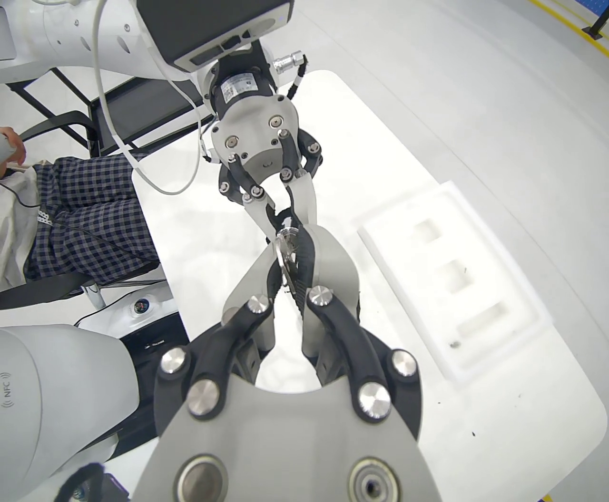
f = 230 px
[INFO] the spot at (478, 33) observed depth: 4.6 feet
[INFO] the spot at (445, 171) observed depth: 3.7 feet
[INFO] the spot at (469, 25) observed depth: 4.7 feet
[INFO] the spot at (517, 66) observed depth: 4.3 feet
[INFO] the spot at (346, 36) observed depth: 4.9 feet
